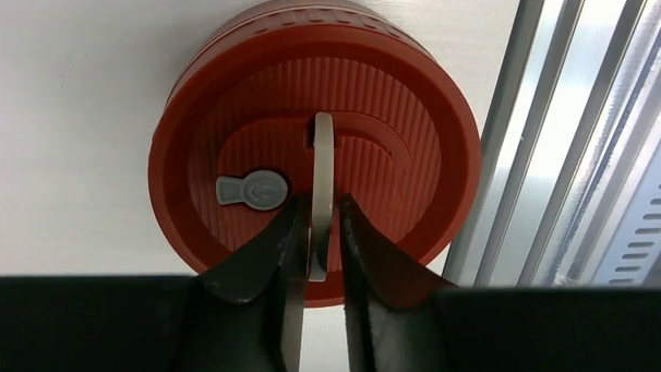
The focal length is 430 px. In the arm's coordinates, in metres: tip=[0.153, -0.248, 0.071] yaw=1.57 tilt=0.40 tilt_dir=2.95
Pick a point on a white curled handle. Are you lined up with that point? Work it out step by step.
White curled handle: pixel (323, 179)
Going straight down, the gripper lands at: (320, 204)
Error right in the picture ≈ 0.000 m
Error up in the picture ≈ 0.020 m
Picture right, in the arm's axes = (cos(yaw), sin(yaw)) = (cos(1.57), sin(1.57)) = (0.001, 1.000)
Picture up, in the arm's axes = (-sin(yaw), cos(yaw)) = (-1.000, 0.001)
Move = error right × picture right + error up × picture up = 0.000 × (0.001, 1.000) + 0.020 × (-1.000, 0.001) = (-0.020, 0.000) m
Target = tip + move = (0.153, -0.248) + (-0.020, 0.000) = (0.133, -0.248) m
Distance to move = √((-0.020)² + 0.000²) = 0.02000 m
Lined up (within 0.02 m)? 0.02000 ≥ 0.02, so no
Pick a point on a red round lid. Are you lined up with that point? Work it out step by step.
Red round lid: pixel (296, 57)
Going straight down, the gripper lands at: (320, 204)
Error right in the picture ≈ -0.007 m
Error up in the picture ≈ 0.053 m
Picture right, in the arm's axes = (cos(yaw), sin(yaw)) = (cos(1.57), sin(1.57)) = (0.001, 1.000)
Picture up, in the arm's axes = (-sin(yaw), cos(yaw)) = (-1.000, 0.001)
Move = error right × picture right + error up × picture up = -0.007 × (0.001, 1.000) + 0.053 × (-1.000, 0.001) = (-0.053, -0.007) m
Target = tip + move = (0.153, -0.248) + (-0.053, -0.007) = (0.100, -0.255) m
Distance to move = √((-0.053)² + (-0.007)²) = 0.053 m
Lined up (within 0.02 m)? 0.053 ≥ 0.02, so no
